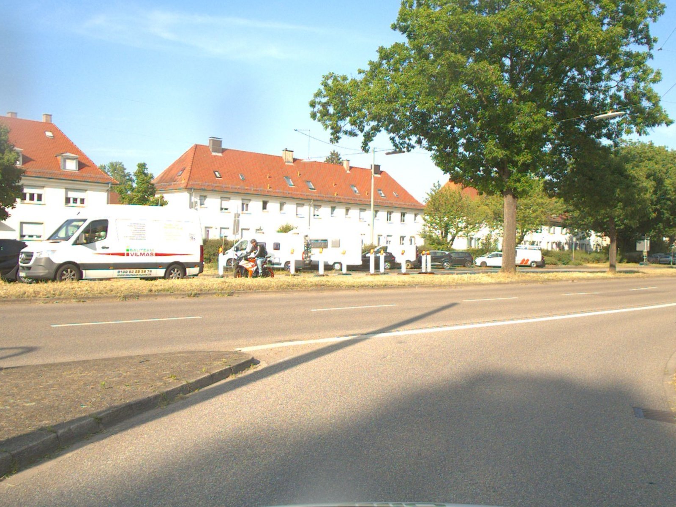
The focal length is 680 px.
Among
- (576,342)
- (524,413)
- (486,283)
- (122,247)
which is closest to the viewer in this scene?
(524,413)

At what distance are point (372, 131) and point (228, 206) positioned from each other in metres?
37.4

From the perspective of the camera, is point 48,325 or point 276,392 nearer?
point 276,392

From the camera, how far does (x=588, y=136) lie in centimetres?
3399

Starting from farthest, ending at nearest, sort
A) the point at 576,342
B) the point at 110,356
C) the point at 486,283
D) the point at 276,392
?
the point at 486,283
the point at 576,342
the point at 110,356
the point at 276,392

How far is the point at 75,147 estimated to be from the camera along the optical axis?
60479 mm

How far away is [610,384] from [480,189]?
2219cm

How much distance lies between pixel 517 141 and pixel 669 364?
66.5 feet

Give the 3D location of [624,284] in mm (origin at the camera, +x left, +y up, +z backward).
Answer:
(-13478, -1390, -31769)

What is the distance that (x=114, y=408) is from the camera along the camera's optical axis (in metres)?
5.97

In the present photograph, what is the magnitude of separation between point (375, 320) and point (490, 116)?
51.1ft

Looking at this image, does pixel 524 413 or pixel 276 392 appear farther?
pixel 276 392

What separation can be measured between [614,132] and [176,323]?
1074 inches

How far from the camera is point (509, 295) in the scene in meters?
23.1

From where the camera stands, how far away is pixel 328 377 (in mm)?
8167

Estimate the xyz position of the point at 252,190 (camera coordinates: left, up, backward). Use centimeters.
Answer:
(873, 615, -7019)

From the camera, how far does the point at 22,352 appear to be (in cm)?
942

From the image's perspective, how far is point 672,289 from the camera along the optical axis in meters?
29.0

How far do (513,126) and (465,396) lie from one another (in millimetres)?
23835

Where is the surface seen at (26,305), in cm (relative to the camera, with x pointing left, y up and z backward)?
(683, -108, -1517)

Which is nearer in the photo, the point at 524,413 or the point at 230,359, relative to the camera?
the point at 524,413

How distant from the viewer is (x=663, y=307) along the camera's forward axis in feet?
66.3

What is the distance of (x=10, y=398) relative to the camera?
6212mm
